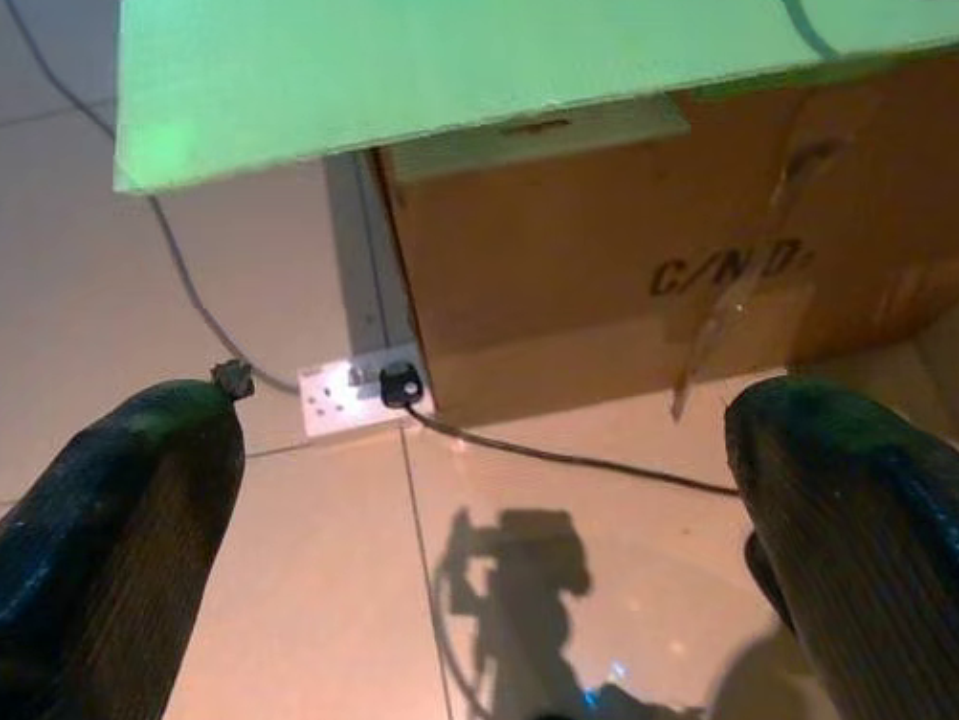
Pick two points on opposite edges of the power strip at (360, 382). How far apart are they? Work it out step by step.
Real span ≈ 7.8 cm
Endpoints: (354, 356), (371, 426)
Span in the image = √((371 − 354)² + (426 − 356)²) = 72 px
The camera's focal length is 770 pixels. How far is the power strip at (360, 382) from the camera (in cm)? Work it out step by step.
Distance from the camera = focal length × real span / span in the image = 770 × 7.8 / 72 = 83.4 cm
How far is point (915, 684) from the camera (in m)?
0.066
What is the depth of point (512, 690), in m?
0.702
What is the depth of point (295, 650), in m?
0.725
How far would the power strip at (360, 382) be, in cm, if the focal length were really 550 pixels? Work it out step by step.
Distance from the camera = focal length × real span / span in the image = 550 × 7.8 / 72 = 59.6 cm
